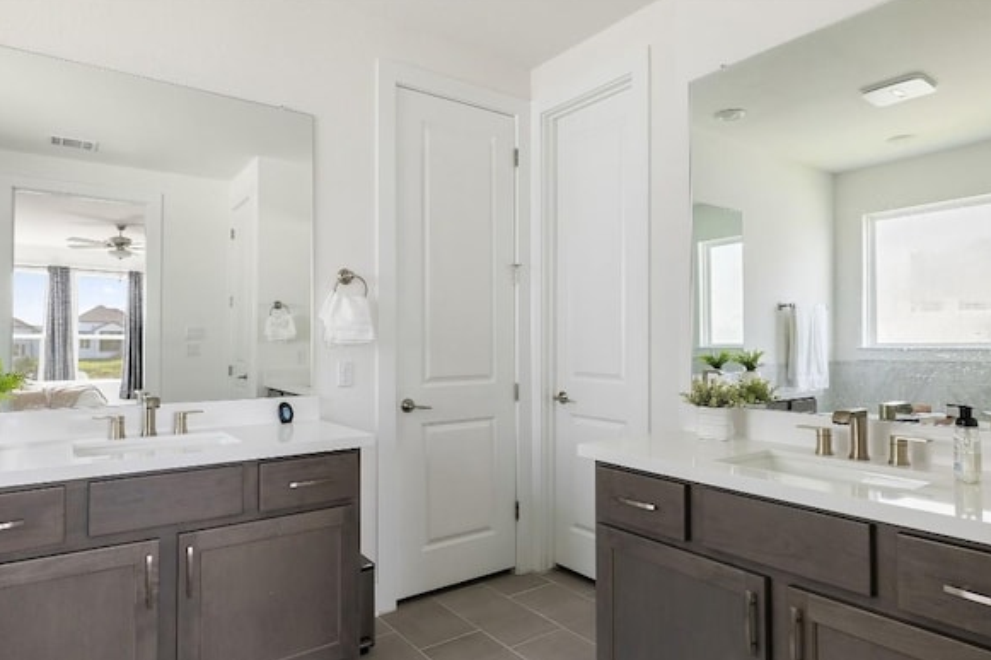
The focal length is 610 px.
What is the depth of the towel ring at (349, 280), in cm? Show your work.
Endpoints: (335, 280), (368, 288)
Real size ≈ 14.4 cm
Apparent size = √((368 − 335)² + (288 − 280)²) = 34 px
Depth = focal length × real size / apparent size = 610 × 14.4 / 34 = 258.4 cm
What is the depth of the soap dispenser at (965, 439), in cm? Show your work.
Endpoints: (967, 405), (967, 484)
Real size ≈ 19.2 cm
Apparent size = 484 − 405 = 79 px
Depth = focal length × real size / apparent size = 610 × 19.2 / 79 = 148.3 cm
